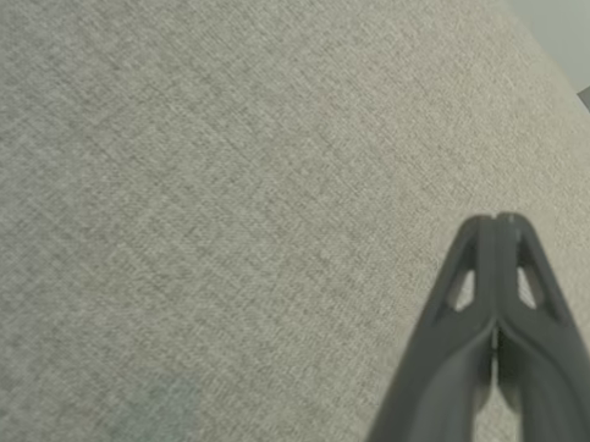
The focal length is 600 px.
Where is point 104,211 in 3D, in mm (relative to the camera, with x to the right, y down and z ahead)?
(-44, -3, 161)

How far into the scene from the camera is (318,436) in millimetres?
169

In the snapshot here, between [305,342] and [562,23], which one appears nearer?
[305,342]

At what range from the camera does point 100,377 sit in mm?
149

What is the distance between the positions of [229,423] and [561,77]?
34.1cm

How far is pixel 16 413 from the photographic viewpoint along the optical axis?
0.139m

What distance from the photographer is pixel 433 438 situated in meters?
0.064

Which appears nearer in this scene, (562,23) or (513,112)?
(513,112)

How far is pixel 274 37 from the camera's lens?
0.214m

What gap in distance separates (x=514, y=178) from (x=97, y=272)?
19.1 cm

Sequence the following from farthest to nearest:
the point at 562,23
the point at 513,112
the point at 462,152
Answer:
the point at 562,23 → the point at 513,112 → the point at 462,152

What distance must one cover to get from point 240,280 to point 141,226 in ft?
0.094

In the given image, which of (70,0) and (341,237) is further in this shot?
(341,237)

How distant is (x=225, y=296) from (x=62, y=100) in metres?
0.062

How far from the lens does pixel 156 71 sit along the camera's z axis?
7.22 inches

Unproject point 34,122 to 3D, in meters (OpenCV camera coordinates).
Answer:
(-0.059, -0.023, 0.161)

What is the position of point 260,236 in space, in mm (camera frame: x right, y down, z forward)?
(-9, 4, 181)

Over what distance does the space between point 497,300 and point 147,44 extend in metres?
0.141

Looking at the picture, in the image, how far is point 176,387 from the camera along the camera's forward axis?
0.156 meters

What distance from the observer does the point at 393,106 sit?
0.238m

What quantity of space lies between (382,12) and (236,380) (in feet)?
0.565

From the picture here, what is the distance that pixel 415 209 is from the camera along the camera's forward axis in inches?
8.75

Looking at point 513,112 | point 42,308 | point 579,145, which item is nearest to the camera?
point 42,308
